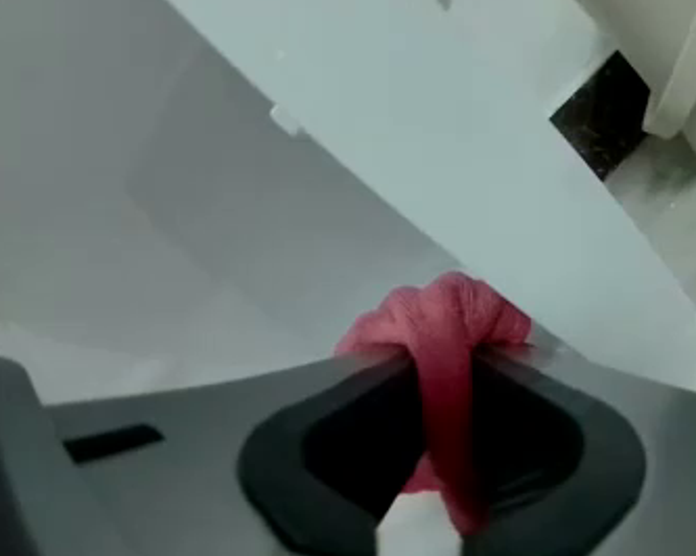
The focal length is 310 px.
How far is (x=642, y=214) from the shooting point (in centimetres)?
19.2

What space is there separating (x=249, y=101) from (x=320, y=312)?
0.593ft

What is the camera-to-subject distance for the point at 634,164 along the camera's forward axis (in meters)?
0.221

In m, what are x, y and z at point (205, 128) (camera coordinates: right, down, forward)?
(-0.117, -0.108, 0.234)

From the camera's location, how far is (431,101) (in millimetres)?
53

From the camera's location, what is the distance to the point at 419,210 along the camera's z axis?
64mm

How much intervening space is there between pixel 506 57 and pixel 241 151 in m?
0.257

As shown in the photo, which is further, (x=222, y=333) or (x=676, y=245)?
(x=222, y=333)

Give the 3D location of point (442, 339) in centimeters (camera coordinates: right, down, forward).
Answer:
(2.8, 2.0, 9.7)

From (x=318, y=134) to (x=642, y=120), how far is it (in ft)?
1.202

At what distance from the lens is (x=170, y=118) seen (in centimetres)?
23.3

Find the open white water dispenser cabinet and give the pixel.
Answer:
[141,166]

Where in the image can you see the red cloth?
[439, 333]

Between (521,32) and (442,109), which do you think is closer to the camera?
(442,109)

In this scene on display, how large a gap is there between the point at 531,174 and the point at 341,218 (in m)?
0.203

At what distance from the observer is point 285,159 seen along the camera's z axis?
9.34 inches

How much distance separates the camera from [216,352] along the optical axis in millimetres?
272

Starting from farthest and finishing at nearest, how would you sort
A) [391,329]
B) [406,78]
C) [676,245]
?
[676,245] → [391,329] → [406,78]

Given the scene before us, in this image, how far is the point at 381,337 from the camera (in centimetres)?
11.1
